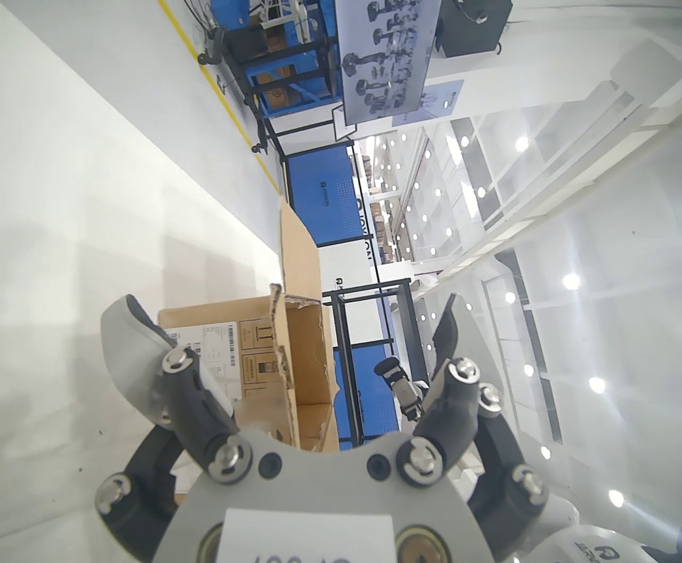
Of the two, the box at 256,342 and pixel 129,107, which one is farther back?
pixel 129,107
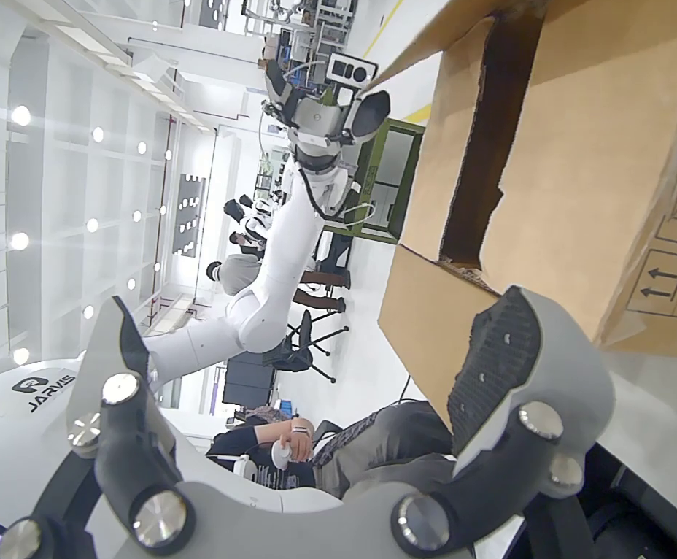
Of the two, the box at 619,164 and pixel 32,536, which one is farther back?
box at 619,164
